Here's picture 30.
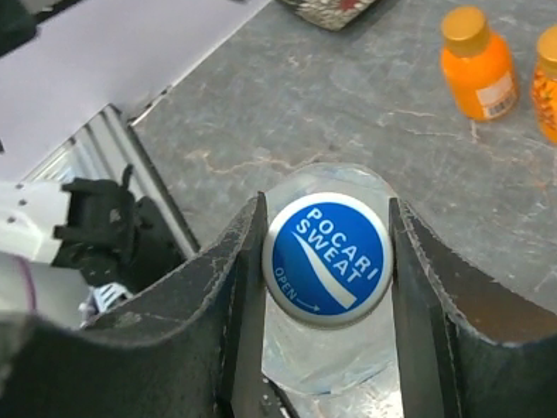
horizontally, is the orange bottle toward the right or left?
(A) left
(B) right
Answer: (B) right
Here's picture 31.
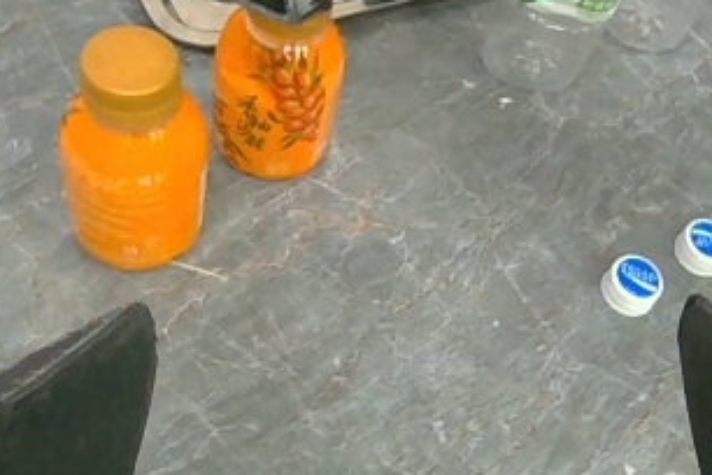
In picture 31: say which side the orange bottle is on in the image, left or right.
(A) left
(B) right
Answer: (A) left
